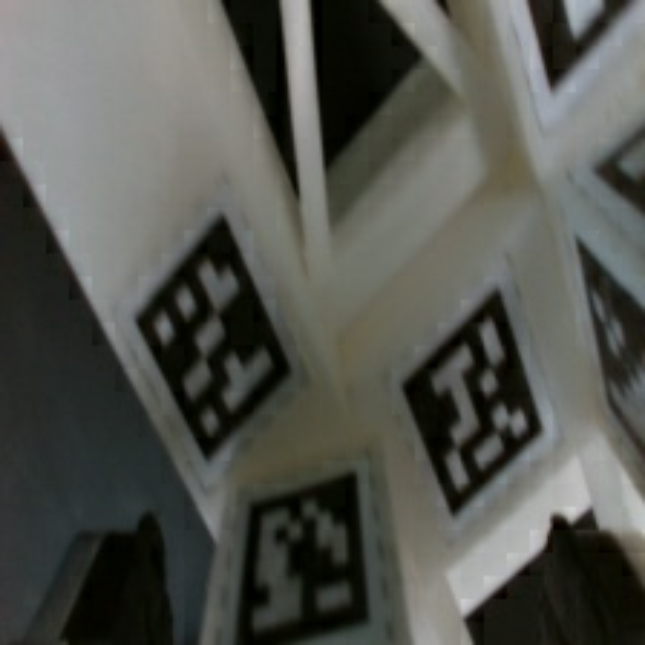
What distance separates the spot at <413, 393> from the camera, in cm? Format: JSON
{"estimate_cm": 8.7}

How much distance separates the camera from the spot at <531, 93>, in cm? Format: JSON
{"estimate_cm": 7.6}

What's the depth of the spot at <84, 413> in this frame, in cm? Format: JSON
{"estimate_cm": 19.8}

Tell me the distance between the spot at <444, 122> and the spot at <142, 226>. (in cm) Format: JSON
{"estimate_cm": 5.7}

